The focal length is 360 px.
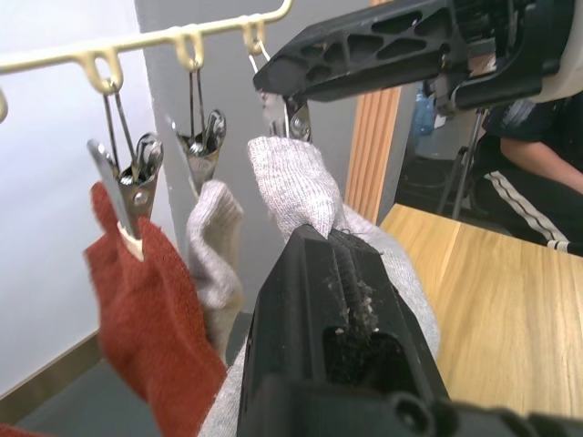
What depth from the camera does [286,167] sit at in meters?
0.110

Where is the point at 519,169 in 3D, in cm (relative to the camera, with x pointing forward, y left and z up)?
(91.7, -59.4, 12.9)

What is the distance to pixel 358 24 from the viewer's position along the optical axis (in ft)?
0.383

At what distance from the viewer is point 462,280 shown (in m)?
0.444

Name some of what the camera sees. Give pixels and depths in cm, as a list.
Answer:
- person (537, 174): 89.2 cm

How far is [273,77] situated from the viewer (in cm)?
12.3

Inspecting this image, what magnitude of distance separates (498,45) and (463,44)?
1.1cm

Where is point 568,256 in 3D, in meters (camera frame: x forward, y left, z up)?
(0.438, -0.346, -0.046)

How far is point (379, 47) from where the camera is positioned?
0.390 feet

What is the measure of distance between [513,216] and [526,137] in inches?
8.11

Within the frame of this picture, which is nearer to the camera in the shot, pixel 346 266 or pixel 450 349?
pixel 346 266

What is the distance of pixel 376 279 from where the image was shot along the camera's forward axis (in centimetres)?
7.2

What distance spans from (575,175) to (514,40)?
0.976 m

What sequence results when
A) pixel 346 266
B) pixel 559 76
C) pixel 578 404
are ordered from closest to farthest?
1. pixel 346 266
2. pixel 559 76
3. pixel 578 404

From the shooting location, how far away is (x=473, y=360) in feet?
1.178

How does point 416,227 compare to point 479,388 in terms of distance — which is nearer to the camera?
point 479,388

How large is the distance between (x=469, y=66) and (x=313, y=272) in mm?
95

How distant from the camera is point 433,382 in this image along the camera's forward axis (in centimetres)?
6.1
